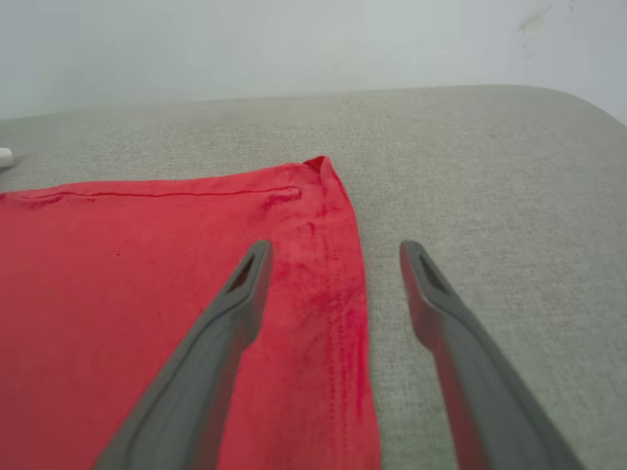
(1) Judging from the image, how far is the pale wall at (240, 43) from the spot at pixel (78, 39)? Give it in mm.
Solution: Around 247mm.
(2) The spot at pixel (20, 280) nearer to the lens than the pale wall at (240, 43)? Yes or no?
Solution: Yes
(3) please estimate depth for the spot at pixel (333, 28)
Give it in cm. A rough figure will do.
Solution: I'd estimate 47cm.
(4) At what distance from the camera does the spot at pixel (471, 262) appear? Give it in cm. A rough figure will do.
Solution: About 17cm.
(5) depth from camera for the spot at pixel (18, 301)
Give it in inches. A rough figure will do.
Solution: 7in, roughly.
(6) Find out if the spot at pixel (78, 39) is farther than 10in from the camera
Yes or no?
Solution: Yes
